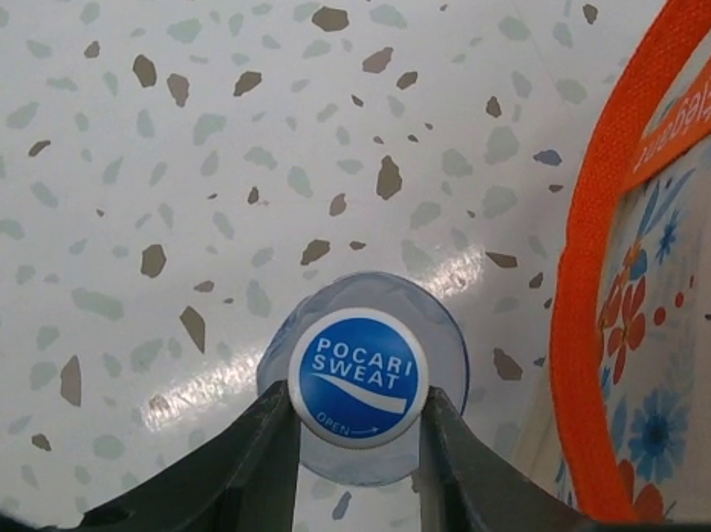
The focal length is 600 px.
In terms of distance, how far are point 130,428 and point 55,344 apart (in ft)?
0.209

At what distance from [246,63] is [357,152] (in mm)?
84

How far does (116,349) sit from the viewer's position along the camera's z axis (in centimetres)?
33.7

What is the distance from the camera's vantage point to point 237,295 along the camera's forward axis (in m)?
0.337

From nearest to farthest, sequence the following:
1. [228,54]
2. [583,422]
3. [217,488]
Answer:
[217,488] < [583,422] < [228,54]

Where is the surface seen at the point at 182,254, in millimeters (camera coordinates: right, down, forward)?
(-97, -6, 343)

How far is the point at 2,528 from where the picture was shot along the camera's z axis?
1.31 inches

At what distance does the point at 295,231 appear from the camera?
341 millimetres

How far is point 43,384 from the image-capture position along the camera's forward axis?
336mm

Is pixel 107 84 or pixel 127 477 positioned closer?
pixel 127 477

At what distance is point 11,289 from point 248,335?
0.452 feet

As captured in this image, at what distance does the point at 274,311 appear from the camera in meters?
0.334

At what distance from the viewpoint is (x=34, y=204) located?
1.157 feet

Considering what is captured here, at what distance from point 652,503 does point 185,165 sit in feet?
0.948

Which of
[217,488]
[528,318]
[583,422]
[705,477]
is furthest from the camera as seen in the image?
[528,318]

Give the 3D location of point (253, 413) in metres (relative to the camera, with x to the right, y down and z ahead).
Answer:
(-0.020, 0.029, 0.118)

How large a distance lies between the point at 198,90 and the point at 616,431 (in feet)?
0.945

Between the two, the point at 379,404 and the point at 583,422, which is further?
the point at 583,422

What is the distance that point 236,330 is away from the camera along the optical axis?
33.4cm

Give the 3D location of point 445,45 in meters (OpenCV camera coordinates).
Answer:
(0.053, -0.129, 0.352)

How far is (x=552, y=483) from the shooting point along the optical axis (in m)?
0.293

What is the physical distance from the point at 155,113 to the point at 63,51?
0.224 ft

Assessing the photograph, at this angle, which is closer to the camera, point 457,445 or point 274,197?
point 457,445
